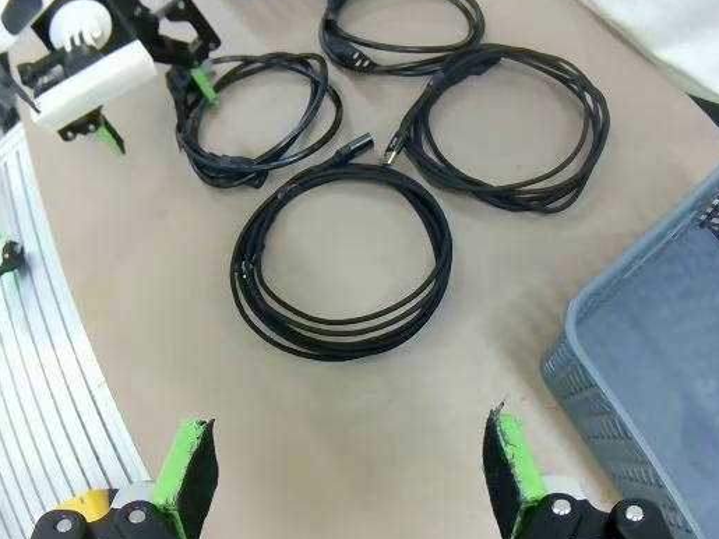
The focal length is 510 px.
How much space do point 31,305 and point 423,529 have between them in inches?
23.49

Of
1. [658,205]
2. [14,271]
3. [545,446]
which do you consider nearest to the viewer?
[545,446]

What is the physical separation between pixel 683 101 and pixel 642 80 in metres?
0.045

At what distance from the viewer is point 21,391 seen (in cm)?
56.4

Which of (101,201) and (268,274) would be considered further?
(101,201)

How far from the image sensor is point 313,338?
37.0 centimetres

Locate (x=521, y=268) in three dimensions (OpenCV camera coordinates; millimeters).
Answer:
(124, -1, 373)

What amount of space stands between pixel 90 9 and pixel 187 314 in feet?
0.824

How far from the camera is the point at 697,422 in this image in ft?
1.017

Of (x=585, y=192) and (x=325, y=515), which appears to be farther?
(x=585, y=192)

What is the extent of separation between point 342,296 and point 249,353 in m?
0.086

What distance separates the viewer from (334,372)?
37.0cm

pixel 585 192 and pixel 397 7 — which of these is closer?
pixel 585 192

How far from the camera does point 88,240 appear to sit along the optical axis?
1.456ft

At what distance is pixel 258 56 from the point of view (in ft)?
1.531

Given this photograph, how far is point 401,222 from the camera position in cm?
40.0

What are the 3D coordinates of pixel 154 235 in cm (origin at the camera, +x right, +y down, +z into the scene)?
(-18.6, -3.2, 43.2)

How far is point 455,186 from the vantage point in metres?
0.388

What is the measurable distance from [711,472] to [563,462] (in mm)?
126

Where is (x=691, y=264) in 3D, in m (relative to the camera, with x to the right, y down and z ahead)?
(0.269, -0.006, 0.348)

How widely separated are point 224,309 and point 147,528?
32.5cm

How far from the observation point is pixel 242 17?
509 mm

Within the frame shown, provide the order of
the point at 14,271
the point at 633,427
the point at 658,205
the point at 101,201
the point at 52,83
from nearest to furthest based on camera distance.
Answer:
the point at 633,427, the point at 52,83, the point at 658,205, the point at 101,201, the point at 14,271
